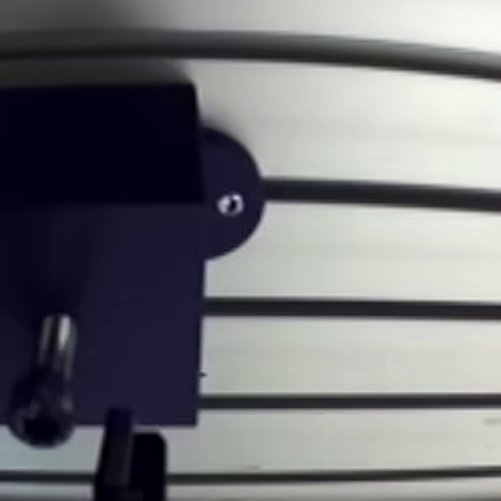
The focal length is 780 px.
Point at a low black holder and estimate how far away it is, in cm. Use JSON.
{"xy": [75, 196], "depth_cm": 17.3}
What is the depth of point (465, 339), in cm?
29.4
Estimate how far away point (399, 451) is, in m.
0.34
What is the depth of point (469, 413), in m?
0.32
